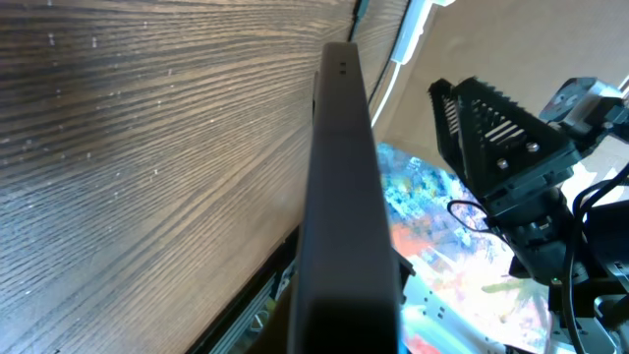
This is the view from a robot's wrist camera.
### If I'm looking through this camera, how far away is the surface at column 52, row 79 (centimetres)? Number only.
10.1

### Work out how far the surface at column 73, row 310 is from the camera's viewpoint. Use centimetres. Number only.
15.4

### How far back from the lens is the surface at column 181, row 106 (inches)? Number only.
6.2

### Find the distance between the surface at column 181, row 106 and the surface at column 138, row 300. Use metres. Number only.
0.128

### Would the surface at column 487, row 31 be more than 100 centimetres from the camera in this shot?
No

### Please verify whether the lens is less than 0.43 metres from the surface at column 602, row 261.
Yes

